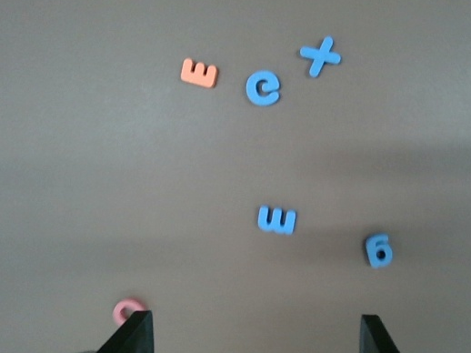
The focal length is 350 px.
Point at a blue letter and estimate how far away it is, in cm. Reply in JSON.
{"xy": [269, 97], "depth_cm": 33.6}
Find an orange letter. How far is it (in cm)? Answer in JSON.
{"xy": [200, 75], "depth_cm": 33.2}
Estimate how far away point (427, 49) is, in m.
0.334
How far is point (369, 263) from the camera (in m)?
0.372
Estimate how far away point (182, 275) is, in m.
0.375
